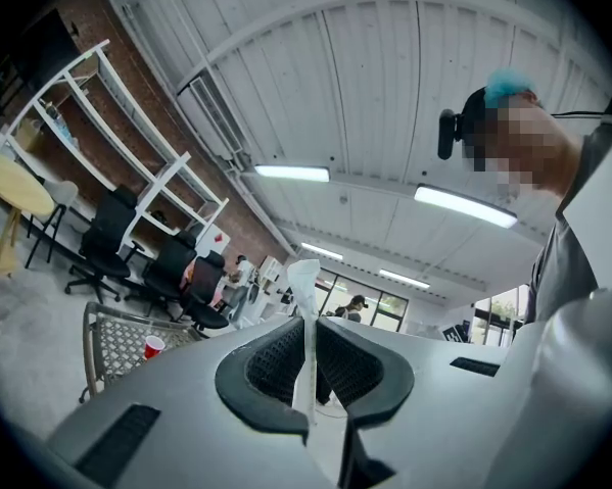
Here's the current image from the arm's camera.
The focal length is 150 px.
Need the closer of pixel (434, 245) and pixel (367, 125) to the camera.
Pixel (367, 125) is closest.
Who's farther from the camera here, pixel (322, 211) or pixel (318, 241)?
My answer is pixel (318, 241).
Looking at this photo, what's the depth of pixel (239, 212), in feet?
Somewhere near 11.5 feet.
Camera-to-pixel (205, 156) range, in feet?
It's about 7.8 feet away.
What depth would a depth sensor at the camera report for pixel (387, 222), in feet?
It's 8.1 feet away.
